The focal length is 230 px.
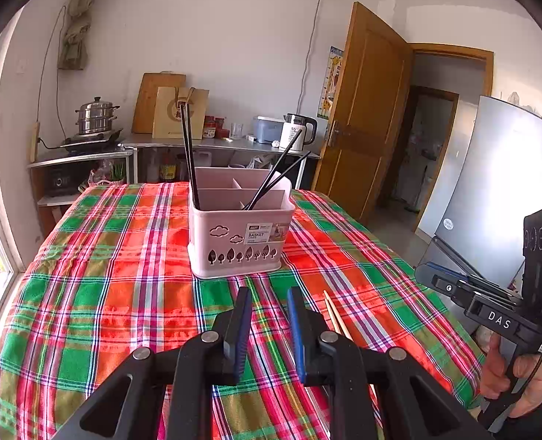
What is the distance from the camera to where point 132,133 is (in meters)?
1.246

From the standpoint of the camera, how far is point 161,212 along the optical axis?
0.457 metres

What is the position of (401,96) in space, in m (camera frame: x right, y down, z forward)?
(1.095, -1.065, 1.478)

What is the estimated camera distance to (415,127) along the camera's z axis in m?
2.857

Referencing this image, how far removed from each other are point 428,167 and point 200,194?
4229 mm

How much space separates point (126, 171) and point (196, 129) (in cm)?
48.2

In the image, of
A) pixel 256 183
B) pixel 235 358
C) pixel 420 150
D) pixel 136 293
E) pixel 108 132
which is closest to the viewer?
pixel 235 358

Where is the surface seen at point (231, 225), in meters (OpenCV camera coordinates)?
(-0.052, 0.007, 0.296)

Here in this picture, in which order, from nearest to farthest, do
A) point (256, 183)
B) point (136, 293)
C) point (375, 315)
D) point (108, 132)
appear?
point (136, 293)
point (375, 315)
point (256, 183)
point (108, 132)

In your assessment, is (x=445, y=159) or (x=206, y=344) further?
(x=445, y=159)

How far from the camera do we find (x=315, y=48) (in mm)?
1411

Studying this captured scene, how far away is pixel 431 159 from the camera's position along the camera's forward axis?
3149 mm

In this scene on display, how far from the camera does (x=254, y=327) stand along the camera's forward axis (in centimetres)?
25.7

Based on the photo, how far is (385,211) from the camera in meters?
3.048

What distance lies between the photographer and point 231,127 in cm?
147.5

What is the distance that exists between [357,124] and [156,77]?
1.413 meters

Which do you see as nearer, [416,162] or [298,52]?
[298,52]

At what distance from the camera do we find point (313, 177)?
152.6 cm

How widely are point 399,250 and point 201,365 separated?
8.029 feet

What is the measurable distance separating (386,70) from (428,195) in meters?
1.800

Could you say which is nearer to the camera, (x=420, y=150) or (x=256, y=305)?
(x=256, y=305)

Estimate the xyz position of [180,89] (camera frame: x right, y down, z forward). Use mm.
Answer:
(-514, -757, 1065)

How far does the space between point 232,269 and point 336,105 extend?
1.328m
